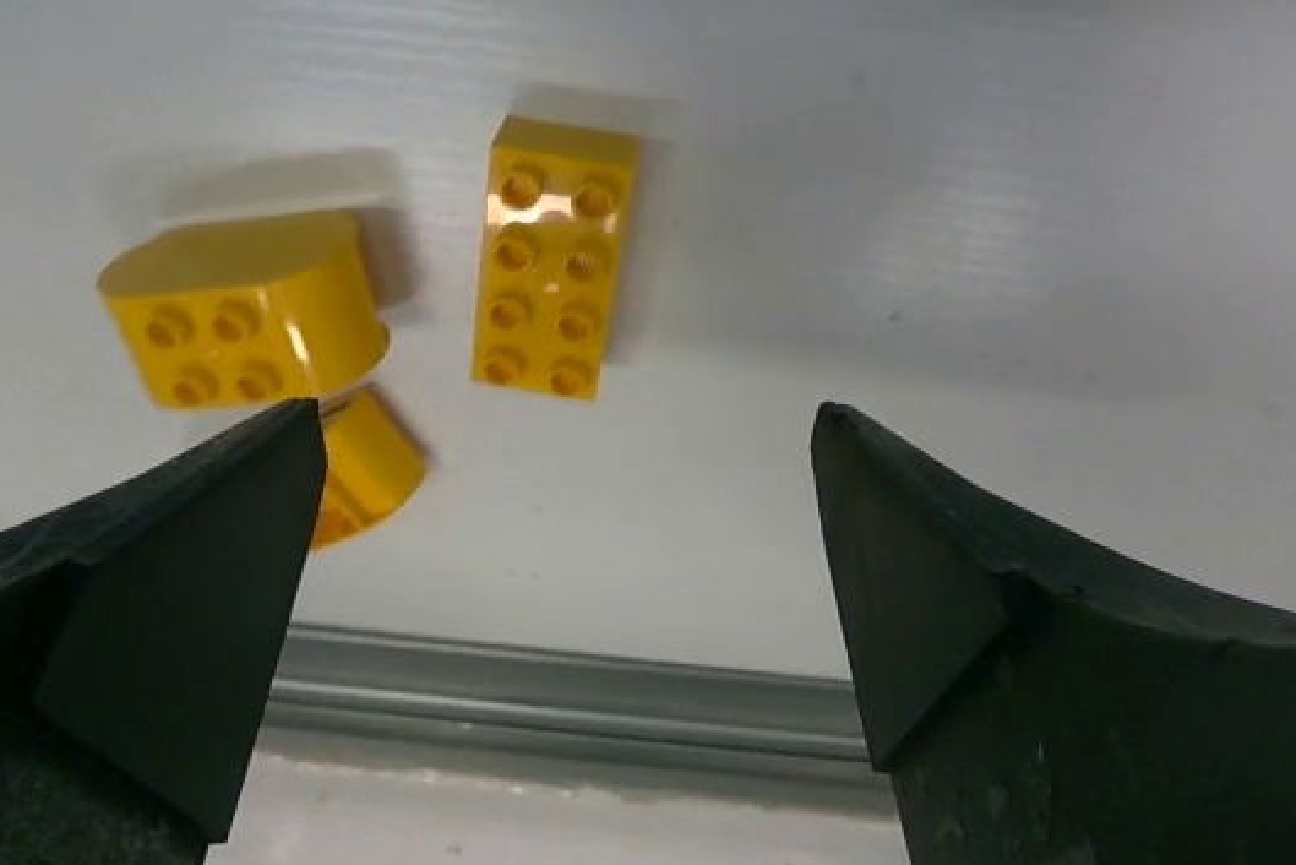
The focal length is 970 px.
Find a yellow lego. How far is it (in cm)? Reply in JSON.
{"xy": [562, 177], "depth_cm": 21.0}
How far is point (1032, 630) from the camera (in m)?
0.074
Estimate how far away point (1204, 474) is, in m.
0.254
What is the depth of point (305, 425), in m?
0.141
